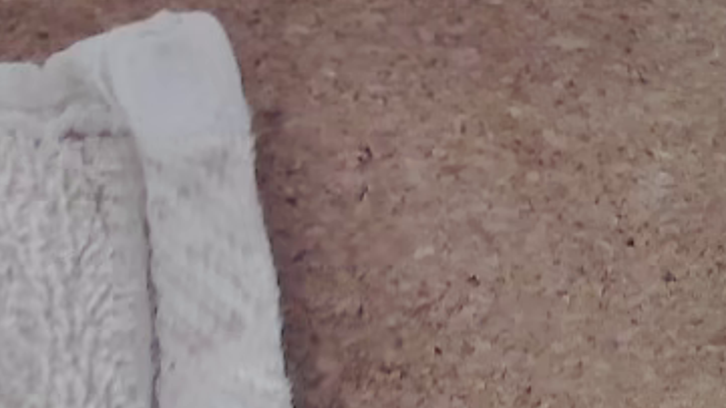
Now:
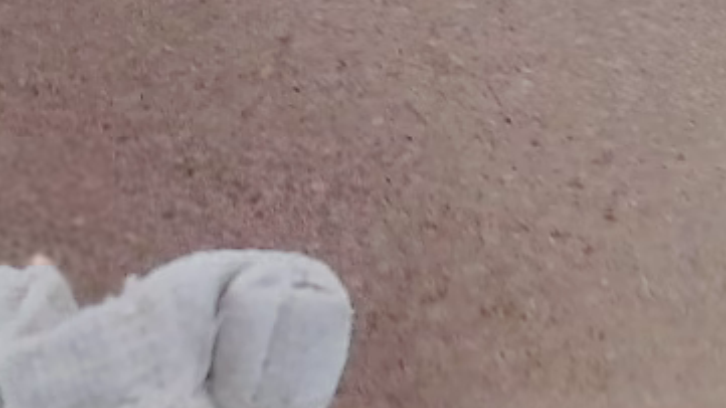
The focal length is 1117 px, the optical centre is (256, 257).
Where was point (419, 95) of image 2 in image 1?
[495, 217]
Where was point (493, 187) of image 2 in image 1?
[600, 358]
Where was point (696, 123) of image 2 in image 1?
out of view
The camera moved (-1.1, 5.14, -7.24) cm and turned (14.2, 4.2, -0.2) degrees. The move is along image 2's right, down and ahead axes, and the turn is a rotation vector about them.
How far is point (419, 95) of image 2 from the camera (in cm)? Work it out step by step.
In image 1: (495, 217)
Lens distortion: small
Corrected for the turn = (495, 217) rotated by (-14.2, -4.2, 0.2) degrees = (414, 497)
Disparity in y = 497 − 95 = 402 px
Pixels from centre = 497 − 257 = 240 px
Depth = (focal length × move down − pixels from centre × move ahead) / disparity = (1117 × 5.14 − 240 × (-7.24)) / 402 = (5741.38 − (-1737.6)) / 402 = 7478.98 / 402 = 18.6 cm
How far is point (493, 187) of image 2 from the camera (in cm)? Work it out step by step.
In image 1: (600, 358)
Lens distortion: too large to triangulate
Depth by eye ≈ 18.5 cm
